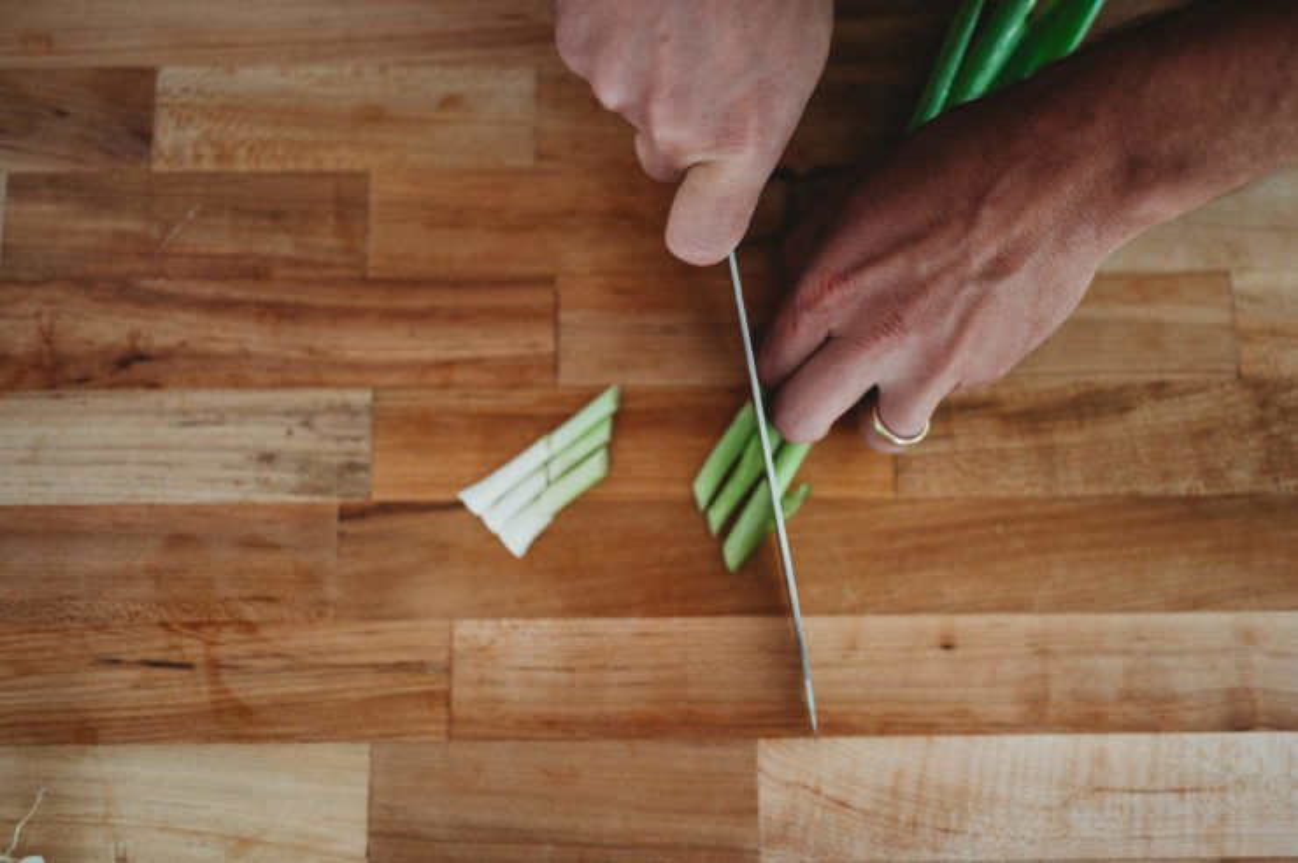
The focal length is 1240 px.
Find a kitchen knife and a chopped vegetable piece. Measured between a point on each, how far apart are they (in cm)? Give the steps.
Kitchen knife: pixel (776, 497), depth ≈ 44.9 cm
Chopped vegetable piece: pixel (537, 453), depth ≈ 46.4 cm
Difference in the image plane ≈ 8.9 cm
Depth difference = 46.4 - 44.9 = 1.5 cm
Distance = sqrt(difference in the image plane^2 + depth difference^2) = sqrt(8.9^2 + 1.5^2) = 9.0 cm
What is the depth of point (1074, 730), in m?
0.463
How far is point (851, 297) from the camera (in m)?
0.432
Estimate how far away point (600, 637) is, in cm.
46.3
